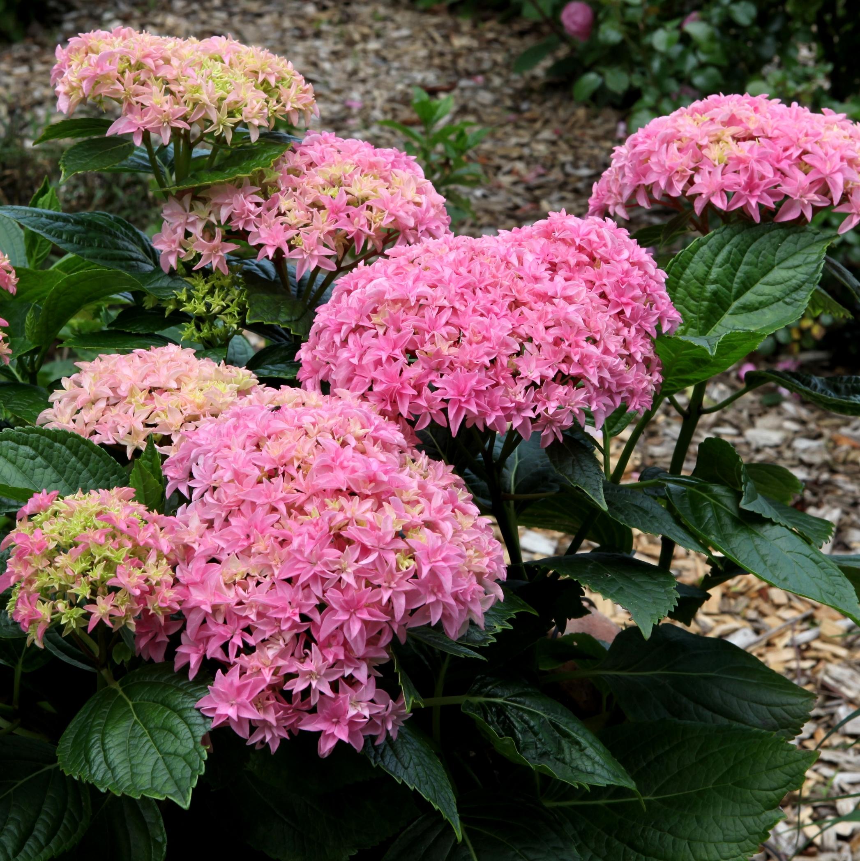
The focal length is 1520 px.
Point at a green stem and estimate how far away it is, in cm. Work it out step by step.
Location: (682, 456)
Opposite edges: (661, 566), (699, 382)
Span in the image = sqrt((699 - 661)^2 + (566 - 382)^2) = 188 px
True span: about 10.8 cm
Distance = focal length * true span / span in the image = 1520 * 10.8 / 188 = 87.3 cm
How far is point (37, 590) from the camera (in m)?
0.647
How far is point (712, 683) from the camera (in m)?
0.832
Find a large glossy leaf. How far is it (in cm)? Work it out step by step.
Location: (700, 682)
Opposite edges: (605, 660), (810, 708)
Span in the image = sqrt((810 - 605)^2 + (708 - 660)^2) = 211 px
True span: about 11.5 cm
Distance = focal length * true span / span in the image = 1520 * 11.5 / 211 = 82.8 cm
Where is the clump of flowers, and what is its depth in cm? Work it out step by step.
Location: (498, 328)
Opposite edges: (302, 349), (676, 313)
Span in the image = sqrt((676 - 302)^2 + (349 - 313)^2) = 376 px
True span: about 17.9 cm
Distance = focal length * true span / span in the image = 1520 * 17.9 / 376 = 72.4 cm
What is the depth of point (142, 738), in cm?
64.2
